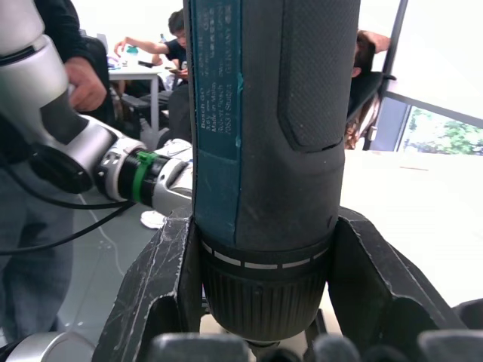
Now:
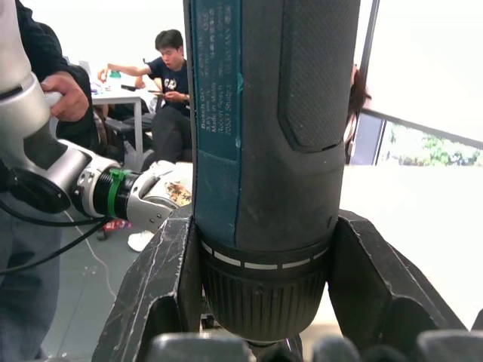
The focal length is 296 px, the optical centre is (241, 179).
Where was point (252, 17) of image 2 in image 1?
on the gripper
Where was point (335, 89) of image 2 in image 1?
on the gripper
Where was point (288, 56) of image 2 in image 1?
on the gripper
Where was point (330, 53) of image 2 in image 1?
on the gripper
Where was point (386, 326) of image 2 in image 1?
on the gripper
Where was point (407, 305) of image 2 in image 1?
on the gripper
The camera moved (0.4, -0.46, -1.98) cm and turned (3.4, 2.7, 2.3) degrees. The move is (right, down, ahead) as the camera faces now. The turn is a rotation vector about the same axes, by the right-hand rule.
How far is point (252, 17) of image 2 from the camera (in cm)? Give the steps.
In image 1: it moves with the camera, so can't triangulate
Depth ≈ 5.5 cm
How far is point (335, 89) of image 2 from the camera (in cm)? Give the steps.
In image 1: it moves with the camera, so can't triangulate
Depth ≈ 6.1 cm
